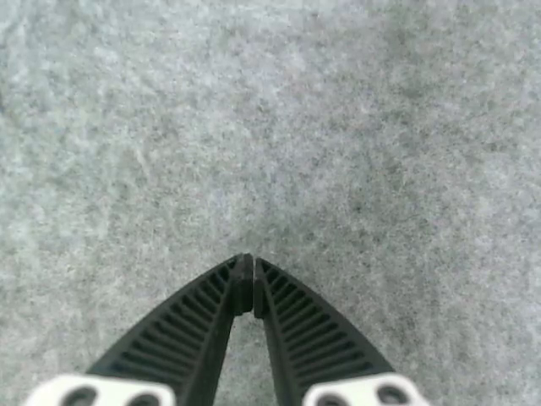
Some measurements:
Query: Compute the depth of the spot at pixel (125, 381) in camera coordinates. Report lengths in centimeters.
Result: 7.3 cm.
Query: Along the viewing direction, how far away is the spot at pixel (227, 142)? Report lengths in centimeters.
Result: 14.3 cm.
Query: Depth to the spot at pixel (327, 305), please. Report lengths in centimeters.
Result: 10.3 cm.
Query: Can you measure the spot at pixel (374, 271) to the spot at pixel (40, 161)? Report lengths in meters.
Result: 0.128 m.
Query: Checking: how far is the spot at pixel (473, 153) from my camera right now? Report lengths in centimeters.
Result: 14.6 cm.
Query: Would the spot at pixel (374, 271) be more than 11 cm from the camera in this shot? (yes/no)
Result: Yes.
